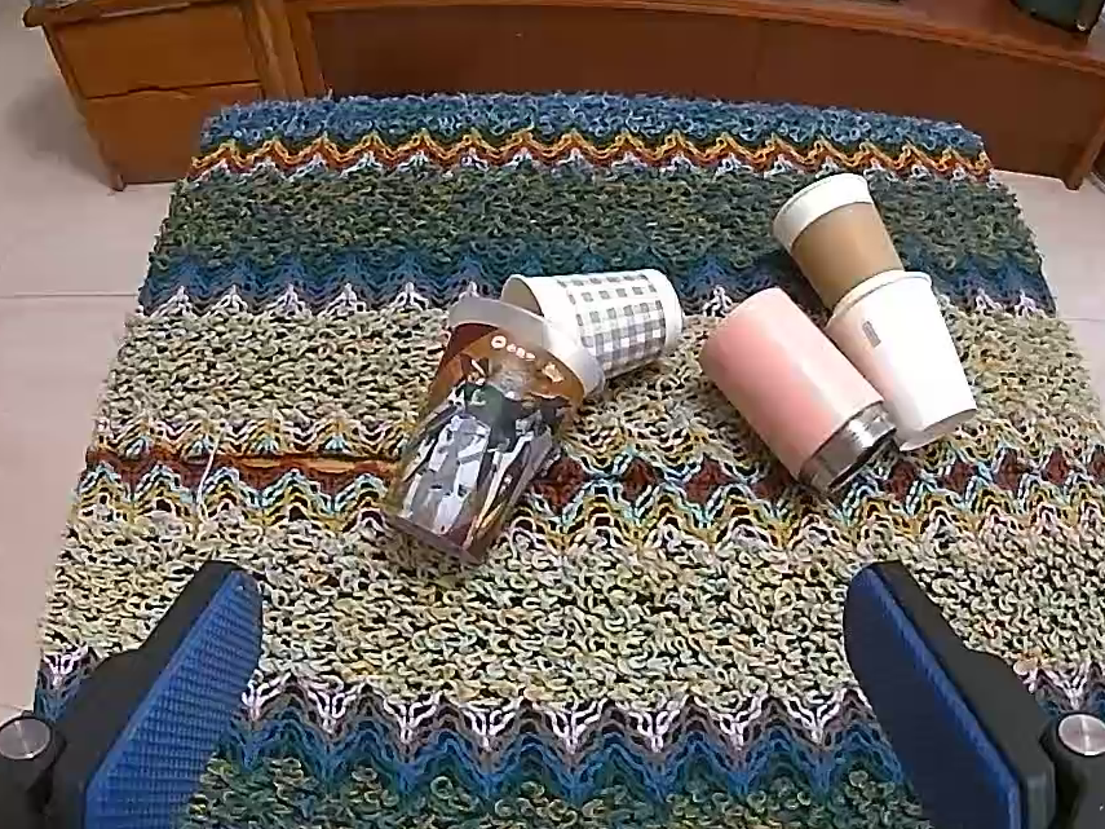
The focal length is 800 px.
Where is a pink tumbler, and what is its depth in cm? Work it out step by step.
Location: (786, 380)
Opposite edges: (750, 431), (839, 352)
Size in the image = √((839 - 750)² + (431 - 352)²) = 119 px
Actual size ≈ 6.4 cm
Distance = focal length × actual size / size in the image = 800 × 6.4 / 119 = 43.0 cm
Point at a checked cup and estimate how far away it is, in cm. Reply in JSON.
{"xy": [608, 317], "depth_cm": 41.6}
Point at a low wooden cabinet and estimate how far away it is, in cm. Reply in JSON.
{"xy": [671, 5], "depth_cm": 127.7}
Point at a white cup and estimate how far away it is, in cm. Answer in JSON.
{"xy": [905, 356], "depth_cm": 40.9}
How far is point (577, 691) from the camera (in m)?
0.364
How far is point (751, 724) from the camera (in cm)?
35.3
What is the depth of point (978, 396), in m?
0.456
